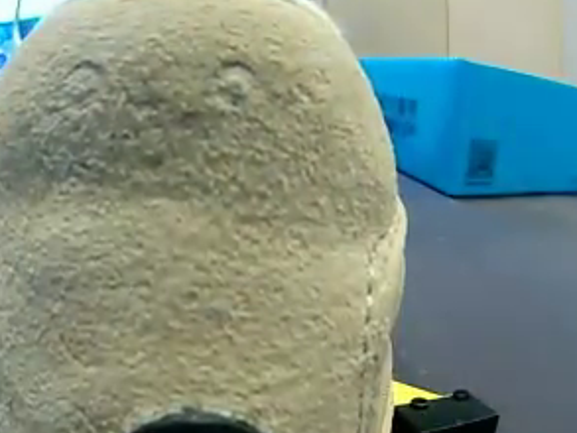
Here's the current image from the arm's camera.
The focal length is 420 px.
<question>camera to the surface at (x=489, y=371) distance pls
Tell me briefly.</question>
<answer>The surface at (x=489, y=371) sits about 16.1 cm away.</answer>
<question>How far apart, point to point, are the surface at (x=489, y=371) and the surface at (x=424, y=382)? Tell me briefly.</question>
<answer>They're about 3.5 cm apart.</answer>
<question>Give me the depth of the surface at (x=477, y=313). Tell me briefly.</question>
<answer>It's roughly 20.6 cm from the lens.</answer>
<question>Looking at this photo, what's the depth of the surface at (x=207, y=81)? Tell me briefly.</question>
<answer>5.0 cm.</answer>
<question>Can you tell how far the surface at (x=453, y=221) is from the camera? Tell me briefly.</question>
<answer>Roughly 34.4 cm.</answer>
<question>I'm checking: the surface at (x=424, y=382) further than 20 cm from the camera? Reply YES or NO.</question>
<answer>NO</answer>
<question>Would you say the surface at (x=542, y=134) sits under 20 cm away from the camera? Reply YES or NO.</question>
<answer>NO</answer>
